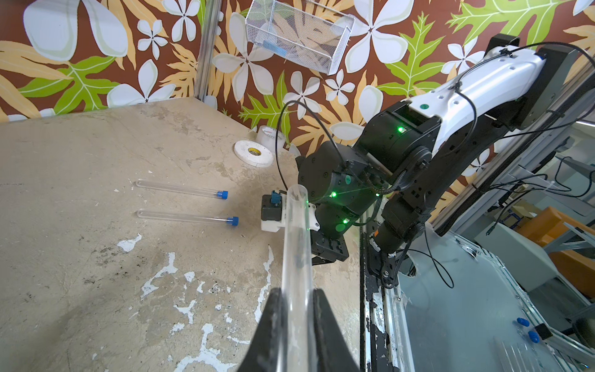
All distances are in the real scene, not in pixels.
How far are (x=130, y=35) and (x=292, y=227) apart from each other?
26.66 inches

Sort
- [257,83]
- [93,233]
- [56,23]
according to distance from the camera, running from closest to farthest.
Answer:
[93,233] < [56,23] < [257,83]

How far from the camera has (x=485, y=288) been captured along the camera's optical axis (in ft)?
2.02

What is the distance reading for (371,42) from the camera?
2.024 feet

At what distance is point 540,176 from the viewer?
61.3 cm

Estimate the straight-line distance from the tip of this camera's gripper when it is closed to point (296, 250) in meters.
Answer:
0.02

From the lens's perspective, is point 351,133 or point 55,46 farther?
point 351,133

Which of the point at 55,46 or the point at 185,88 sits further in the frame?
the point at 185,88

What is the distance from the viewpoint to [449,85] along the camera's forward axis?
280mm

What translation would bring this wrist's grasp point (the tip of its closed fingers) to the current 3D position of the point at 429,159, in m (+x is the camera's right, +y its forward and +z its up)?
(0.157, 0.152, 0.077)

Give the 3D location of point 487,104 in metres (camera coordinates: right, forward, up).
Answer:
(0.255, 0.278, 0.098)

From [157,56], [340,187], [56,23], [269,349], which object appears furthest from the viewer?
[157,56]

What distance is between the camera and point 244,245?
381 mm

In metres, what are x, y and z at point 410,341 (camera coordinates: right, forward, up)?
(0.206, 0.375, -0.266)

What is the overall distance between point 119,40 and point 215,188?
41.6 centimetres

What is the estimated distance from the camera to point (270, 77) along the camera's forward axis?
746 mm

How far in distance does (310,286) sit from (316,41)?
72.5 cm

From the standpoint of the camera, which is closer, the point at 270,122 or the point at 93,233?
the point at 93,233

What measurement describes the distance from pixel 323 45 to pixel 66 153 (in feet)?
2.19

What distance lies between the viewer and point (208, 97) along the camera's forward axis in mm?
850

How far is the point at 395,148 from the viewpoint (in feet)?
0.81

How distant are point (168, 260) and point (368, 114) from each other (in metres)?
0.67

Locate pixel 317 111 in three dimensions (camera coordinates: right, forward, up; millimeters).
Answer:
(75, 745, 239)

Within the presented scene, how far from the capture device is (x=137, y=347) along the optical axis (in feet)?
0.74

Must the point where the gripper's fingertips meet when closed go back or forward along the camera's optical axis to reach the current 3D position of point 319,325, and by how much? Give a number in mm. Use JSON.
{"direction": "back", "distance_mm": 24}

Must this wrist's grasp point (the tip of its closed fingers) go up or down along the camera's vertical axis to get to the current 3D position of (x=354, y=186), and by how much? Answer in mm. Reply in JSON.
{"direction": "up", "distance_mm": 48}

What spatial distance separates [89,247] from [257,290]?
0.23 m
